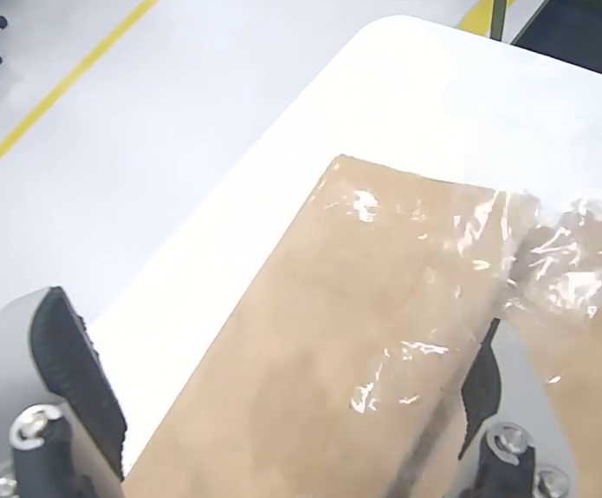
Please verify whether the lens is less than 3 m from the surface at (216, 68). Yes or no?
Yes.
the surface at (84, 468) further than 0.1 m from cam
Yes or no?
No.
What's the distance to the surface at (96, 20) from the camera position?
About 2.11 m.
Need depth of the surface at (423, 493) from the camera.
Around 0.16 m.
